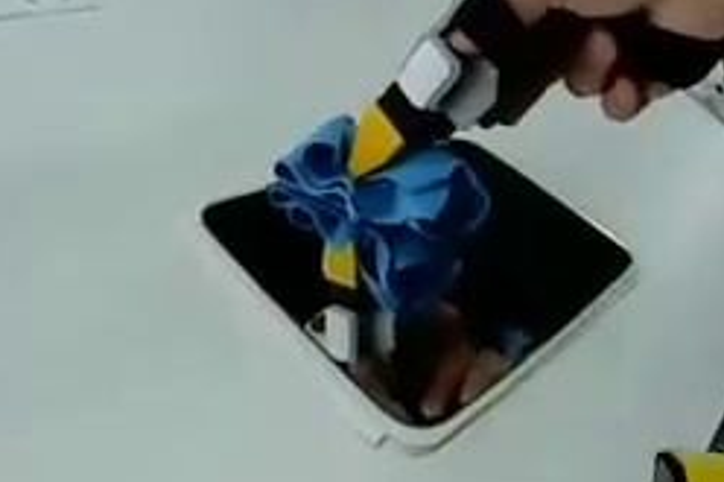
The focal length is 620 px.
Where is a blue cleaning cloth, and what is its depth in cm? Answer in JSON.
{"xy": [413, 217], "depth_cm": 30.1}
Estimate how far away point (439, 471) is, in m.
0.23
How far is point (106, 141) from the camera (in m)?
0.38
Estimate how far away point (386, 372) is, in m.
0.26
